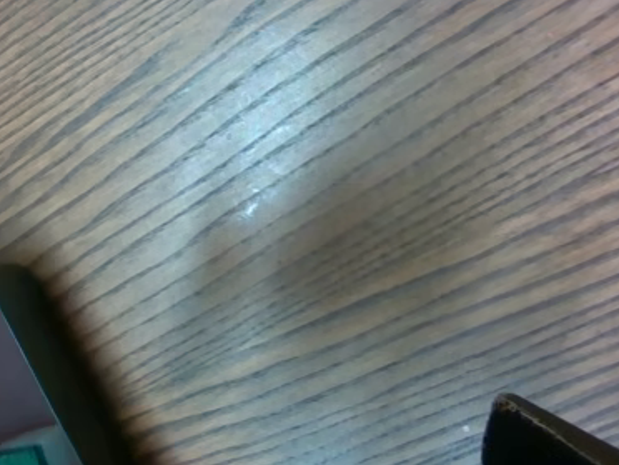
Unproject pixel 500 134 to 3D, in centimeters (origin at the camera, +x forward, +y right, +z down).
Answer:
(20.9, 6.8, -3.6)

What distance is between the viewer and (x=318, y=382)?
0.22m

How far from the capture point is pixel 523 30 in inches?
8.05

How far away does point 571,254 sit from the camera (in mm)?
214

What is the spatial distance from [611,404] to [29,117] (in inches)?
9.96

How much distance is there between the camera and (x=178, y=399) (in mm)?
223

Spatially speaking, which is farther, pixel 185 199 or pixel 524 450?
pixel 185 199

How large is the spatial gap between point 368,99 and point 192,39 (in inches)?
2.82

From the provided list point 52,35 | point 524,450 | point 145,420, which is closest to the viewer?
point 524,450

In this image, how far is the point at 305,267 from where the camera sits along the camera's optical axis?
0.707 ft

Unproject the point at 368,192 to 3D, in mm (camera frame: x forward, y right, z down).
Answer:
(212, 21, -15)

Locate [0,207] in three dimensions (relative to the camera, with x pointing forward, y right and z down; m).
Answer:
(0.213, -0.132, -0.011)

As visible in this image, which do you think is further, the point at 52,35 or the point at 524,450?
the point at 52,35

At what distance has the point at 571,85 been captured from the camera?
0.21 m

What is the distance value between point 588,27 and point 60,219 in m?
0.21

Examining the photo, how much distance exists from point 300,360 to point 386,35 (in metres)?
0.13

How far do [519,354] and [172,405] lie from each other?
13.9cm

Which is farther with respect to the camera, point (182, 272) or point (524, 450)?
point (182, 272)

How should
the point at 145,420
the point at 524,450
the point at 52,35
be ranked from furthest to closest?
the point at 145,420 > the point at 52,35 > the point at 524,450

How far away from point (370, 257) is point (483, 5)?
0.10m

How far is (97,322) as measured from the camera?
0.718 feet

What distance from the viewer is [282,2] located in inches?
7.98

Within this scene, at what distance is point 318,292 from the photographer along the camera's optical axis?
0.711 ft
